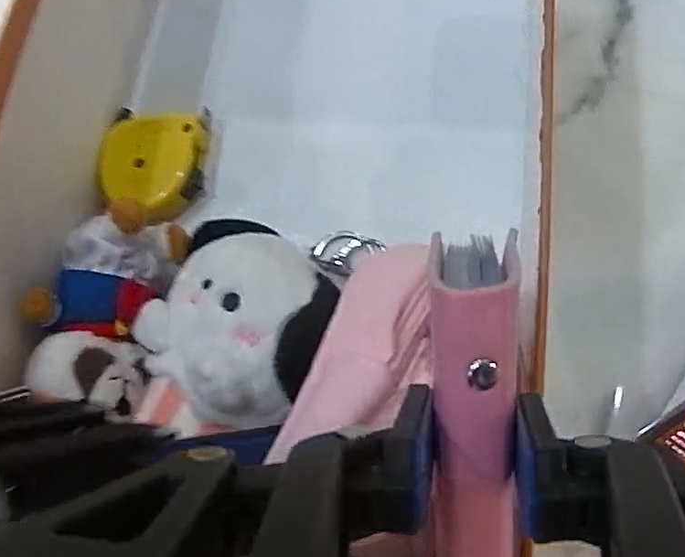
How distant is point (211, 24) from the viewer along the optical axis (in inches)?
14.11

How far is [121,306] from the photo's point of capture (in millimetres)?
286

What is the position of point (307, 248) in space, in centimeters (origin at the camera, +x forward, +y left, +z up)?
(32.4, 1.7, 1.4)

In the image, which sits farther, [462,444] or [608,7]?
[608,7]

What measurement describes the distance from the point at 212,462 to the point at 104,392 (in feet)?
0.632

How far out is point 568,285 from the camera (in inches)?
11.71

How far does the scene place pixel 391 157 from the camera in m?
0.324

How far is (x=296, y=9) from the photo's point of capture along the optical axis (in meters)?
0.350

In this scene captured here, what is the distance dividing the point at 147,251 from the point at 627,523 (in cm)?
26.1

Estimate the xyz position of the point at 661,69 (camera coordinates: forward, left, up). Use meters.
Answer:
(0.308, -0.159, 0.107)

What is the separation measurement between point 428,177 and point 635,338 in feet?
0.399

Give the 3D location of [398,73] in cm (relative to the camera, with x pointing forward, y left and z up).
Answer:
(33.2, -2.6, 10.2)

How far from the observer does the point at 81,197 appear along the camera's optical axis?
32.7cm

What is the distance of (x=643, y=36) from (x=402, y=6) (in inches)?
5.02

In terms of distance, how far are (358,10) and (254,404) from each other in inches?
8.43

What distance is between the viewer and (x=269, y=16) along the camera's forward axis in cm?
35.2

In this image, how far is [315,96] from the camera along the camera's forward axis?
0.338m

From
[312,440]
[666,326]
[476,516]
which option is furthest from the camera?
[666,326]

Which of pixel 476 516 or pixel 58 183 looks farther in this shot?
pixel 58 183

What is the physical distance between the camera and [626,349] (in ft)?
0.940

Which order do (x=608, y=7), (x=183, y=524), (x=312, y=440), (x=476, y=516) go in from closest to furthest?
(x=183, y=524) < (x=312, y=440) < (x=476, y=516) < (x=608, y=7)

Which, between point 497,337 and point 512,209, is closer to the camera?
point 497,337

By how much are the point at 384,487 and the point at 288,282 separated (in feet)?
0.552
